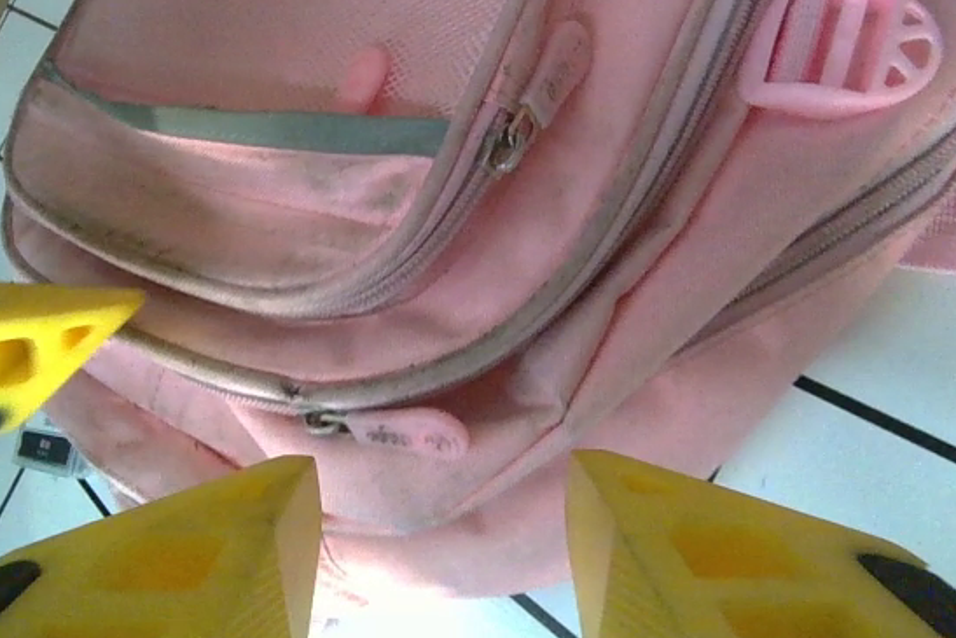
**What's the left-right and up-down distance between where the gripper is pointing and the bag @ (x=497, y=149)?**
right: 1 centimetre and up: 2 centimetres

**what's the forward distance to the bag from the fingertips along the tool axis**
8 centimetres

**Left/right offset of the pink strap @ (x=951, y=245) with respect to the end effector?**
right: 14 centimetres

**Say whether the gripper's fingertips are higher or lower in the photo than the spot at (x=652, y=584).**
higher

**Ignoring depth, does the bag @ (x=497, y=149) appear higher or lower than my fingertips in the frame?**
higher

